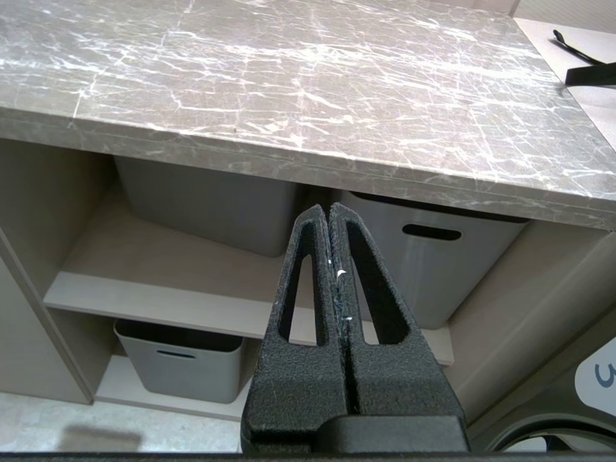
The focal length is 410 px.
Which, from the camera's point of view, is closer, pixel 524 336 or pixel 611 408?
pixel 611 408

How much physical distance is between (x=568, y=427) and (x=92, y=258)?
73.3 centimetres

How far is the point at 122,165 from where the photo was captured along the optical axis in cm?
68.9

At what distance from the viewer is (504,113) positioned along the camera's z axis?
44.9 centimetres

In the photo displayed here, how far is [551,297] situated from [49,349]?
0.81m

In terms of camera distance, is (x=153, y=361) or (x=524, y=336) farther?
(x=153, y=361)

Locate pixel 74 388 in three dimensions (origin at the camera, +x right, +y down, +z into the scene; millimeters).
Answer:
(-499, 337, 865)

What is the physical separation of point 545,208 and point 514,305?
20.9 cm

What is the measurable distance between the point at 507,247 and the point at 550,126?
0.554 feet

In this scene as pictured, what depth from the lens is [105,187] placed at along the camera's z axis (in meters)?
0.83

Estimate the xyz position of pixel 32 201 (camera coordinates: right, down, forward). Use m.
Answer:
(-0.404, -0.044, 0.591)

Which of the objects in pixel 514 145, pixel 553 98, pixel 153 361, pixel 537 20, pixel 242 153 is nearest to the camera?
pixel 242 153

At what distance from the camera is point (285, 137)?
1.165 ft

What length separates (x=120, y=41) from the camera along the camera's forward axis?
0.44 m

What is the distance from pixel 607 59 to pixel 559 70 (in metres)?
0.12

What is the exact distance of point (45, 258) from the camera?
65.3 centimetres

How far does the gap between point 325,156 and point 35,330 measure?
63.8 centimetres

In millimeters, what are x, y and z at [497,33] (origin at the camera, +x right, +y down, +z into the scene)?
(283, -295, 626)

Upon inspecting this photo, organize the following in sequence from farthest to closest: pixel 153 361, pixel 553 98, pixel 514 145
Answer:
pixel 153 361 > pixel 553 98 > pixel 514 145

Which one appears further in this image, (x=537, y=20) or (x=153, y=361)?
(x=153, y=361)

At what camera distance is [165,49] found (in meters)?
0.44

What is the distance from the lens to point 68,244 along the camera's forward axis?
28.11 inches

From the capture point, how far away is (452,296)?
2.091 ft
